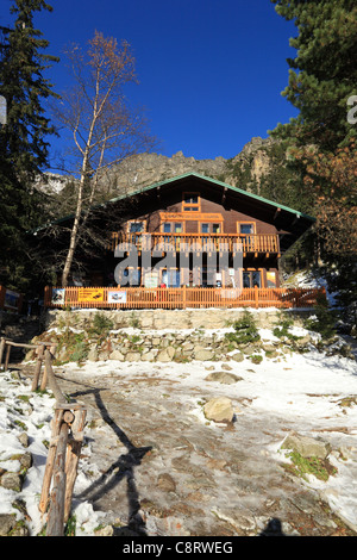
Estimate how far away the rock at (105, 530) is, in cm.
327.7
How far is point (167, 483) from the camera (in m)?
4.623
